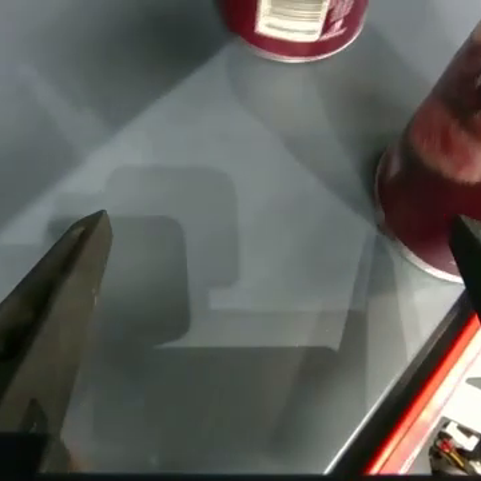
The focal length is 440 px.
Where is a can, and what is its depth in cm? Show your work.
Position in the image: (297, 31)
Edge pixels: (233, 31), (360, 31)
Size in the image = 360 − 233 = 127 px
Real size ≈ 5.4 cm
Depth = focal length × real size ÷ size in the image = 440 × 5.4 ÷ 127 = 18.7 cm
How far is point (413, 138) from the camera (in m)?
0.14
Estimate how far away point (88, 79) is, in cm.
18.4
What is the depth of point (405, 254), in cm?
16.4
